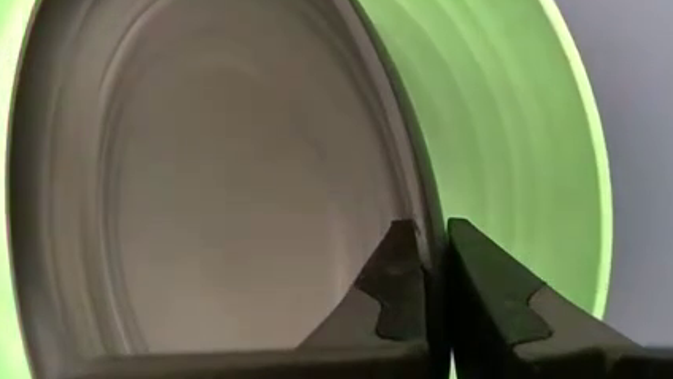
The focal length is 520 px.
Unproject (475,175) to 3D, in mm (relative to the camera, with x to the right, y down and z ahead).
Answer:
(43, -4, 157)

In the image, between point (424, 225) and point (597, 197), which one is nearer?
point (424, 225)

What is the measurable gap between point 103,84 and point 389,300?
14.4 centimetres

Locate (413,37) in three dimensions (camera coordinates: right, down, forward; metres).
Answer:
(0.024, -0.046, 0.154)

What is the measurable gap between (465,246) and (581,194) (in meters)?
0.058

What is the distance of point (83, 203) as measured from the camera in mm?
190

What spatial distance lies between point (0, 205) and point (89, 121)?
0.199 ft

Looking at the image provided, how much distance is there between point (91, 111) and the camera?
18.2cm

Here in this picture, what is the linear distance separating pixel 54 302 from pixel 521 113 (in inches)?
6.93

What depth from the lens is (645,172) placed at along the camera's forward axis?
14.8 cm

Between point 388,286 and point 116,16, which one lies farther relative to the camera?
point 116,16

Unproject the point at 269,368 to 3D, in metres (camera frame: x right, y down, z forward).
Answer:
(-0.005, 0.012, 0.036)

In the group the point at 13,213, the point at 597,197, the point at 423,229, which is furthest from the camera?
the point at 13,213

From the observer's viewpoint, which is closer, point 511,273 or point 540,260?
point 511,273

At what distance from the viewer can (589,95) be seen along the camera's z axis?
4.71 inches

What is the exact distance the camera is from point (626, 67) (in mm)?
144

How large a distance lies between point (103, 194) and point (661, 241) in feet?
0.599

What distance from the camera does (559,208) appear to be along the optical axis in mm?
139

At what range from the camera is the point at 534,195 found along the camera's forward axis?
0.144 meters

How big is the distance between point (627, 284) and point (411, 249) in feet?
0.343

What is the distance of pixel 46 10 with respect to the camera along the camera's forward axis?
17.6 cm

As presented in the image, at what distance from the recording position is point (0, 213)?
0.690ft

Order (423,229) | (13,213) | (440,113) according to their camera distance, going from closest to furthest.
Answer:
(423,229), (440,113), (13,213)
